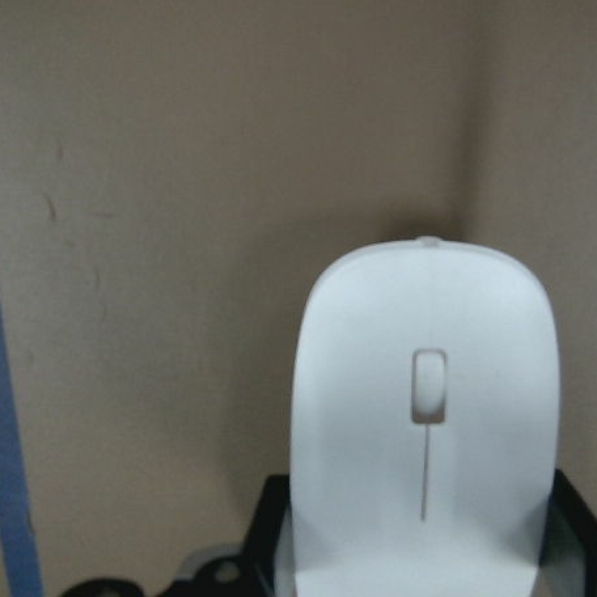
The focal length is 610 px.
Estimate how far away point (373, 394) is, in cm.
13.2
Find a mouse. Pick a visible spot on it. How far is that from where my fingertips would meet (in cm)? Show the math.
Where the fingertips would meet: pixel (412, 502), depth ≈ 16.0 cm
Mouse: pixel (427, 371), depth ≈ 13.2 cm
Forward = object depth - fingertip depth = 13.2 - 16.0 = -2.8 cm
Right of the fingertips ≈ 0.1 cm
Down from the fingertips ≈ -3.9 cm
Straight-line distance = sqrt(forward^2 + right^2 + down^2) = sqrt((-2.8)^2 + 0.1^2 + (-3.9)^2) = 4.8 cm
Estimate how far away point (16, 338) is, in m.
0.15
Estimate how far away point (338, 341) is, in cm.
13.1
